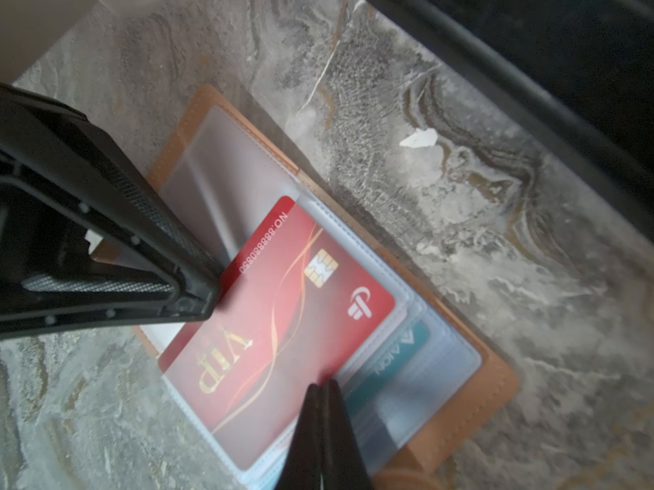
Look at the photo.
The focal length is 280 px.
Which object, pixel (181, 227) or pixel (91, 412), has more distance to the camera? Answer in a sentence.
That would be pixel (91, 412).
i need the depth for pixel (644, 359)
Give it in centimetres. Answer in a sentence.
It's 8.1 cm away.
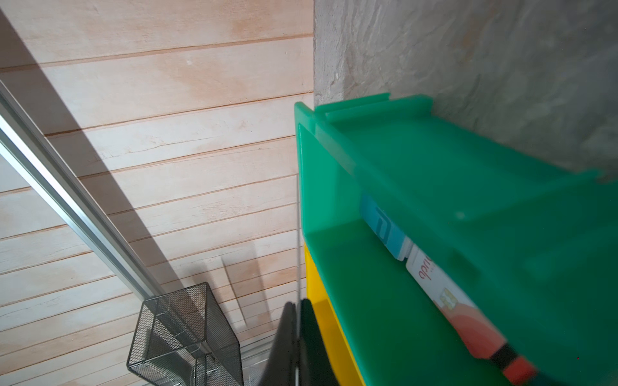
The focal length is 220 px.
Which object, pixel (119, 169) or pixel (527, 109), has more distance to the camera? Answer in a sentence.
That would be pixel (119, 169).
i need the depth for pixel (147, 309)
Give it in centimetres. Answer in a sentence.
It's 43.0 cm away.
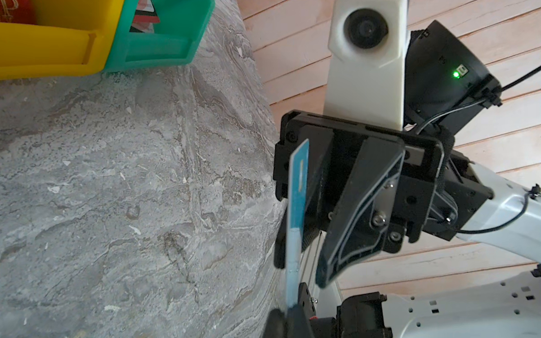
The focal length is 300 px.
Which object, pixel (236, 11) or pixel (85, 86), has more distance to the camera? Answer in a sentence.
That would be pixel (236, 11).
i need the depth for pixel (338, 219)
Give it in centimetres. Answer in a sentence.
It's 13.7 cm away.
